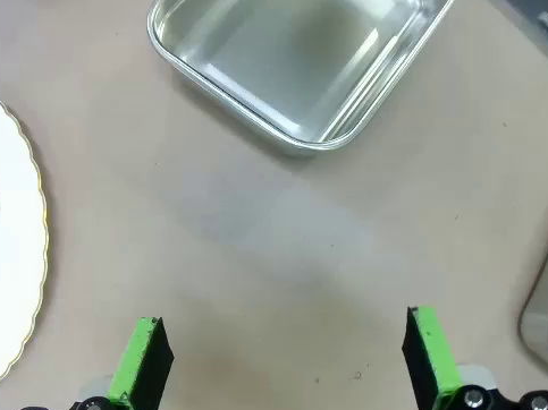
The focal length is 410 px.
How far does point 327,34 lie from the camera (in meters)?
0.261

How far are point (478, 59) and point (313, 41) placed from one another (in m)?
0.129

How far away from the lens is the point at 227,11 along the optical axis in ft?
0.822

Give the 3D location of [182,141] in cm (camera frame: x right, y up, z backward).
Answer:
(-5.6, 3.9, -24.3)

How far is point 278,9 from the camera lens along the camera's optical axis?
0.258m

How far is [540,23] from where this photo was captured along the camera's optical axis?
1.345 m

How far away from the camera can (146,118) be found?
24.2 cm

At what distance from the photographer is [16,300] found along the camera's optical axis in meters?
0.210

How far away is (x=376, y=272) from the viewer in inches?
9.73

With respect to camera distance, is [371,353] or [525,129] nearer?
[371,353]

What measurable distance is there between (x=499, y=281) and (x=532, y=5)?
1712 millimetres

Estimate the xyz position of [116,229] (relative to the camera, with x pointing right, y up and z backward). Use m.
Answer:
(-0.094, -0.014, -0.233)

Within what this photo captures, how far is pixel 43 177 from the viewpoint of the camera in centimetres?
23.1

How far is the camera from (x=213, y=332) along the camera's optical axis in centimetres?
23.3

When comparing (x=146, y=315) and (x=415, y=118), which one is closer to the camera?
(x=146, y=315)

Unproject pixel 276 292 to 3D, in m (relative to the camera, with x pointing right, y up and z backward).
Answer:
(0.001, -0.052, -0.239)

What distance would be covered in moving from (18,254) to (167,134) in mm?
118

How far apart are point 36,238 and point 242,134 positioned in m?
0.139

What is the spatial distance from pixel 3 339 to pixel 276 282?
0.176 m

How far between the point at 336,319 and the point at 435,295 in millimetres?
69
